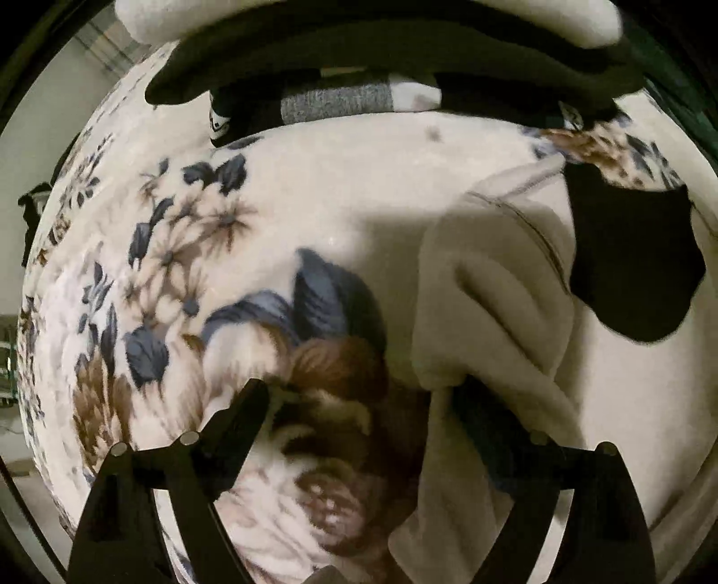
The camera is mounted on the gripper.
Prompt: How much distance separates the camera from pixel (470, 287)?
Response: 8.3 cm

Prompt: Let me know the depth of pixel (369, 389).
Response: 8.4 cm

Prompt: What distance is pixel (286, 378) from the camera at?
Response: 8.7 cm

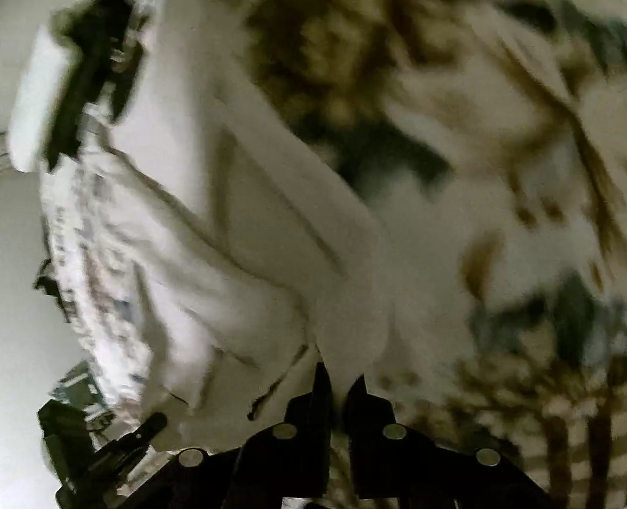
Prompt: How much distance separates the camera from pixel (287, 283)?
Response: 12.1 cm

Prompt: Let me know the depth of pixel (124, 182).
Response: 14.5 cm

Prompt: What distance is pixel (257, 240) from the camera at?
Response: 12.2 cm

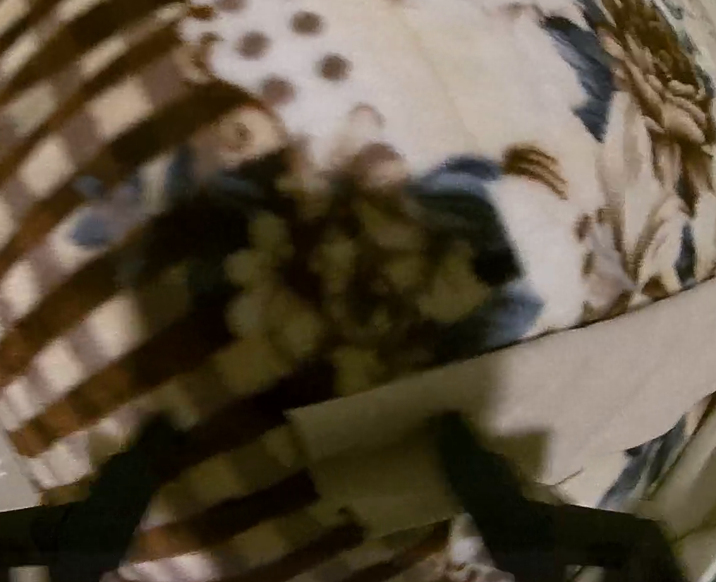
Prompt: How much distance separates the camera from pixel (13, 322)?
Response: 8.9 cm

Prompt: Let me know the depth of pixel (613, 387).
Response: 12.4 cm

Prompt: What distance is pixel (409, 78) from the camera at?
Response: 9.7 cm

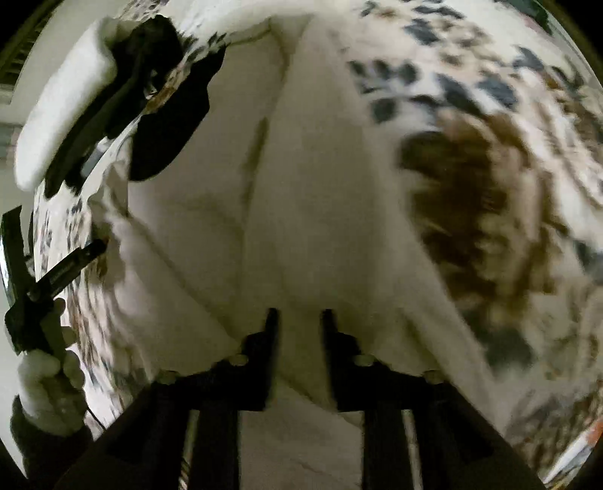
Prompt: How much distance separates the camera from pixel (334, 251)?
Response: 11.2 cm

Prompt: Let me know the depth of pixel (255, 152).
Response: 13.7 cm

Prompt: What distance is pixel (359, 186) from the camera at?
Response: 11.3 cm

